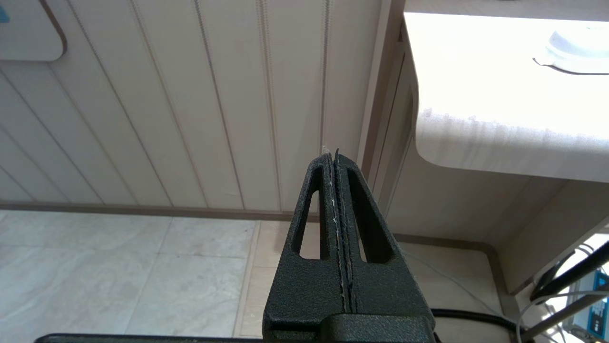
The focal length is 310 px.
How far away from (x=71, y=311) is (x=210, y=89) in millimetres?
736

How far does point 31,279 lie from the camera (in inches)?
36.42

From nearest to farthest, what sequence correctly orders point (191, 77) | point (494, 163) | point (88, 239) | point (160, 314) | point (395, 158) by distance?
point (494, 163)
point (191, 77)
point (395, 158)
point (160, 314)
point (88, 239)

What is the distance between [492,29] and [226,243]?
2.847 feet

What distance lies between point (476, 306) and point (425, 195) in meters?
0.345

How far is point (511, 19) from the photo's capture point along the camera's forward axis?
15.08 inches

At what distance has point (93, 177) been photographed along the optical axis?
0.946 m

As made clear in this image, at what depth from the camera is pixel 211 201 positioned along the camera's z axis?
1007 millimetres

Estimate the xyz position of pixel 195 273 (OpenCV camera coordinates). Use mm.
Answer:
(-331, 285, 915)

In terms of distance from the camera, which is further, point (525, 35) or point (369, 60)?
point (369, 60)

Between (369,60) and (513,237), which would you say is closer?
(369,60)

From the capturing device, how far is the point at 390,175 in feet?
2.622

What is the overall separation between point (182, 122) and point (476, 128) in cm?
68.6

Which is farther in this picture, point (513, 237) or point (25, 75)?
point (513, 237)

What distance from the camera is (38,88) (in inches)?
28.40

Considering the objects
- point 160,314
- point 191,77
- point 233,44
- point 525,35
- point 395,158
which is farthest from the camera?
point 160,314

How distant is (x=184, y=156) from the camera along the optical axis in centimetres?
86.1

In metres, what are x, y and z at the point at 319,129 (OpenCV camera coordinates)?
(0.028, -0.115, 0.770)

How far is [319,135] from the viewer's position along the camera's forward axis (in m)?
0.782

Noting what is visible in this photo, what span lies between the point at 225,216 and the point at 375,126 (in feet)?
2.254

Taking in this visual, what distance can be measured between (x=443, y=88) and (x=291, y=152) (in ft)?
1.881

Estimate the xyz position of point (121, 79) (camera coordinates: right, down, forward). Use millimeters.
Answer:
(-417, -218, 692)

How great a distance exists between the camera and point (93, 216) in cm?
105.2
